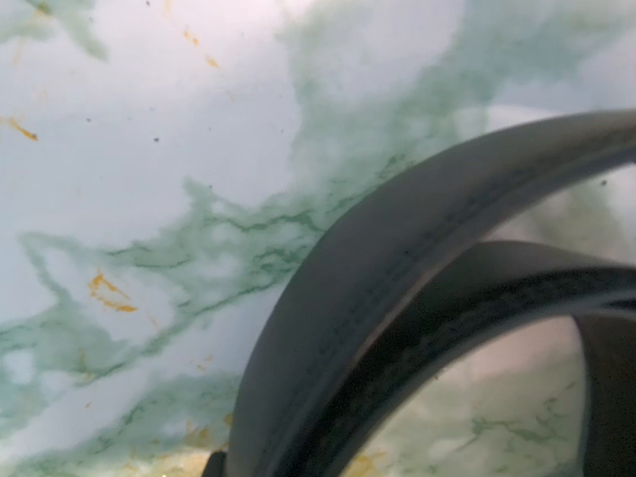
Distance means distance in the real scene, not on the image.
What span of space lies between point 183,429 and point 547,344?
0.340 ft

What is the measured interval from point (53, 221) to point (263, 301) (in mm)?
52

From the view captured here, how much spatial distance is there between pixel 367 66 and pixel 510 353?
83 mm

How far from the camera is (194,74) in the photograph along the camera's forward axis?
0.264 ft

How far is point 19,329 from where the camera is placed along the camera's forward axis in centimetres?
7.8

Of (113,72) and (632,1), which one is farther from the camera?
(632,1)

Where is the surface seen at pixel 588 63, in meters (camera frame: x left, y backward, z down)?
(-0.063, -0.107, -0.039)

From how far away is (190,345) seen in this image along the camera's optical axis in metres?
0.09

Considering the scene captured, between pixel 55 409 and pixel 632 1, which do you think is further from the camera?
pixel 632 1

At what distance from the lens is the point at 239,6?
81 mm

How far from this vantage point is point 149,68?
77mm

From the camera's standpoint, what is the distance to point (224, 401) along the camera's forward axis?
0.10m

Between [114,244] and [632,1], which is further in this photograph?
[632,1]

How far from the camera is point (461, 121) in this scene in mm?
100

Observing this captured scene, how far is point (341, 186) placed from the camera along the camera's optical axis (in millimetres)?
94

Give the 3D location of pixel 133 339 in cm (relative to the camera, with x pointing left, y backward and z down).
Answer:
(4.5, -8.6, 2.3)

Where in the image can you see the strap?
(362, 302)

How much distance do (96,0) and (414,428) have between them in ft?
0.42
